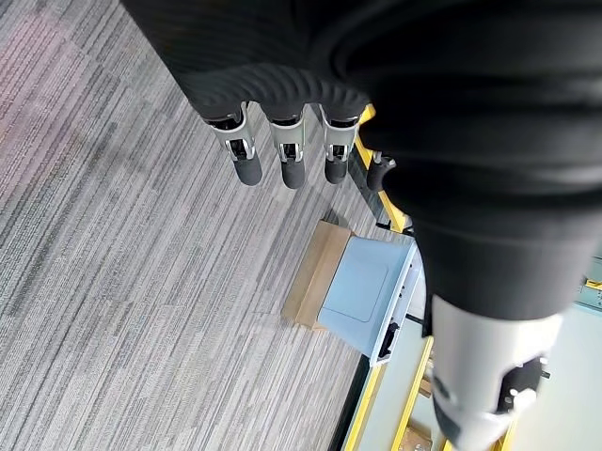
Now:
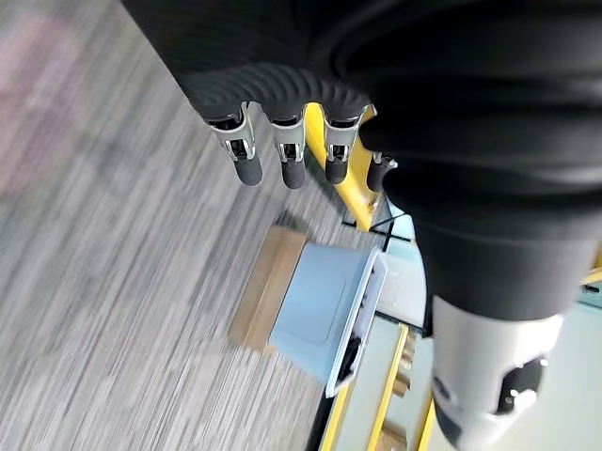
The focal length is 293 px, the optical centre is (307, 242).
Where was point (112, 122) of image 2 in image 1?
hidden
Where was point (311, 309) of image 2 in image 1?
[356, 292]
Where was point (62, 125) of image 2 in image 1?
[195, 134]
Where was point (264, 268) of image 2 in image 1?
[314, 257]
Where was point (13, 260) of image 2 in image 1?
[156, 230]
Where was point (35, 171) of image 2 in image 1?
[176, 166]
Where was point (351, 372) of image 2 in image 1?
[389, 353]
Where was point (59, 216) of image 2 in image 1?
[186, 200]
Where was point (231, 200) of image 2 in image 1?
[293, 197]
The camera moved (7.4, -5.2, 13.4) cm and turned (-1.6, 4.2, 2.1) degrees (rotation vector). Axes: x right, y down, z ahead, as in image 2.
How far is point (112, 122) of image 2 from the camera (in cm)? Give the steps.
Match in image 1: hidden, so can't triangulate
Depth ≈ 44.9 cm
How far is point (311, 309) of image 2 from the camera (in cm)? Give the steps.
Match in image 1: (356, 292)
Lens distortion: small
With the camera's turn undone = (356, 292) rotated by (1.6, -4.2, -2.1) degrees = (336, 282)
Shift in y = 282 - 309 = -27 px
Pixels from centre = 282 - 242 = 40 px
Depth = (focal length * move down - pixels from centre * move ahead) / shift = (293 * (-5.2) - 40 * 13.4) / (-27) = (-1523.6 - 536) / (-27) = -2059.6 / (-27) = 76.3 cm
